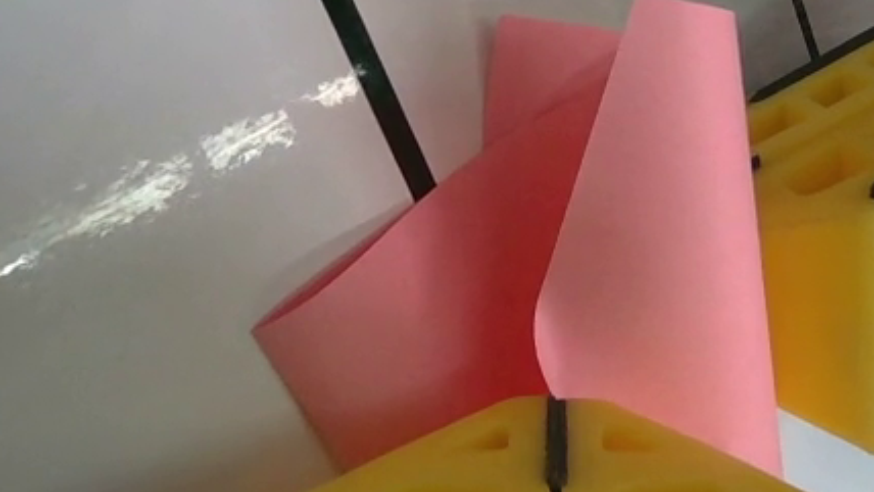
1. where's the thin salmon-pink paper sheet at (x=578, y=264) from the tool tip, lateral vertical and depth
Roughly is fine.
Right: 0 cm / up: 2 cm / forward: 1 cm.
